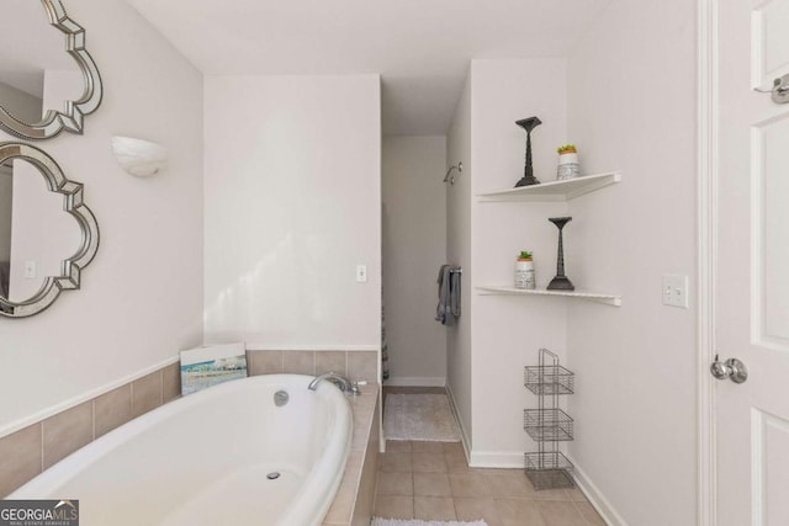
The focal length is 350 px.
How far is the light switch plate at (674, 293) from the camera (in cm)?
124.3
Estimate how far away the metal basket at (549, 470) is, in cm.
201.0
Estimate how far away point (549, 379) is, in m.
2.062
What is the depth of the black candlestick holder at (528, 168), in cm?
196.7
